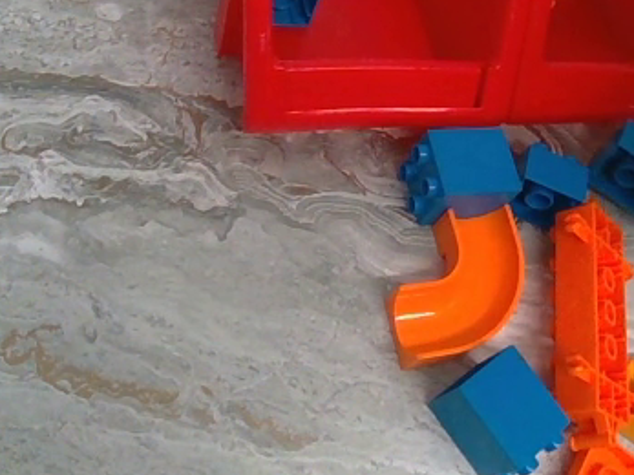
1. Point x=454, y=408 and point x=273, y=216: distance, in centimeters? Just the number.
11.0
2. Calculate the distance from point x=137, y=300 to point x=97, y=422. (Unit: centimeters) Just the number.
4.8
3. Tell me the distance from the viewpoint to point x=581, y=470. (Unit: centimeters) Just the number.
28.0
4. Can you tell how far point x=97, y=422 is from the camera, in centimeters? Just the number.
25.8
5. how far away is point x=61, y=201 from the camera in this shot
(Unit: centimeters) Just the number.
28.9
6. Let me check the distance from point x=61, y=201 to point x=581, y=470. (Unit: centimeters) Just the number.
23.4
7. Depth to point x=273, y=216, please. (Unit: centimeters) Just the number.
30.9
